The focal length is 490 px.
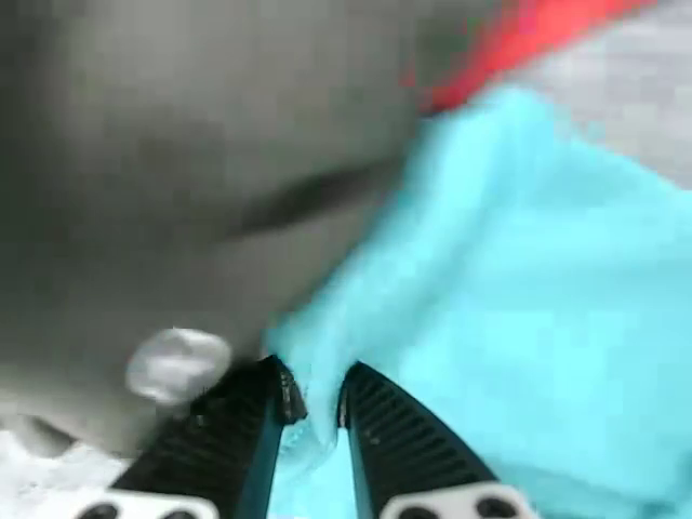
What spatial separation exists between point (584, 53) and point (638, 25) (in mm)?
15

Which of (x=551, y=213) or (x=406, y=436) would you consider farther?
(x=551, y=213)

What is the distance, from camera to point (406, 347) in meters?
0.142

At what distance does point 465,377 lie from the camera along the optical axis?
0.145 metres

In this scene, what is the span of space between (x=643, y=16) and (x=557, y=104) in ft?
0.100

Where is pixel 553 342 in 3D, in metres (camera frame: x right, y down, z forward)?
(0.063, 0.025, 0.144)

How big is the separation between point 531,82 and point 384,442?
105 millimetres

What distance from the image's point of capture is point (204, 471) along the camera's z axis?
81 millimetres

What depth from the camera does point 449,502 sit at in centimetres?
7.5

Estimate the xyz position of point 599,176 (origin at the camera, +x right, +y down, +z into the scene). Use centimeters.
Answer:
(7.3, -2.2, 13.6)

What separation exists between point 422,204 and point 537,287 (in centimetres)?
4.2

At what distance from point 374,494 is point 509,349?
8.0 centimetres

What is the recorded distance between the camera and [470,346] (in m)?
0.144

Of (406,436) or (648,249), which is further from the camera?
(648,249)

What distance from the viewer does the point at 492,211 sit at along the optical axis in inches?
5.41

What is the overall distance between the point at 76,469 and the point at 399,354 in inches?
5.40

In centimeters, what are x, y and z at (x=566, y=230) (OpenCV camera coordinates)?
(6.5, -0.7, 13.9)

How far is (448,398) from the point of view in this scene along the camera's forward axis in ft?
0.475

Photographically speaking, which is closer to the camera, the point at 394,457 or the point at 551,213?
the point at 394,457

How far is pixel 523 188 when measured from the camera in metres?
0.137

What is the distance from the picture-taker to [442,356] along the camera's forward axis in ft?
0.473
